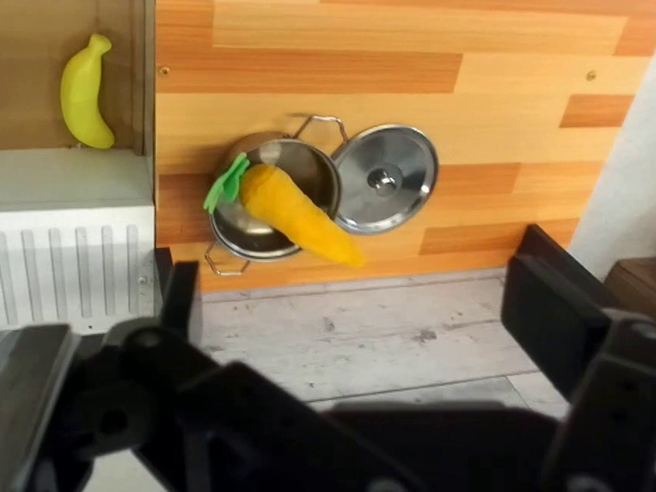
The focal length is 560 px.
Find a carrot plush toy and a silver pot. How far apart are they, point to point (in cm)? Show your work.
Carrot plush toy: at (301, 218), depth ≈ 41.2 cm
Silver pot: at (243, 232), depth ≈ 43.5 cm
Difference across the image ≈ 4.5 cm
Depth difference = 43.5 − 41.2 = 2.3 cm
Total distance = √(difference across the image² + depth difference²) = √(4.5² + 2.3²) = 5.1 cm
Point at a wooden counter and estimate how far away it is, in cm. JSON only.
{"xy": [305, 71], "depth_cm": 40.0}
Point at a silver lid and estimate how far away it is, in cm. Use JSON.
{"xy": [384, 178], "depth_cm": 45.5}
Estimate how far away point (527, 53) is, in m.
0.432
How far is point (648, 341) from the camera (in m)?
0.113
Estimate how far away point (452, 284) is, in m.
0.495
